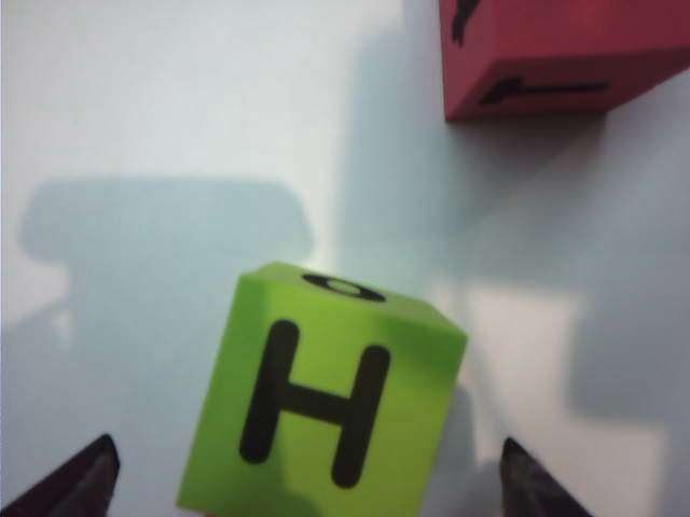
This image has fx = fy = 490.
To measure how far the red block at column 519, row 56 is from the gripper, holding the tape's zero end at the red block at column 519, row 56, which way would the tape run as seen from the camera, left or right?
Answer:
left
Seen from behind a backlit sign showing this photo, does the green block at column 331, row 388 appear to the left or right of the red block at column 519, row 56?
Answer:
right
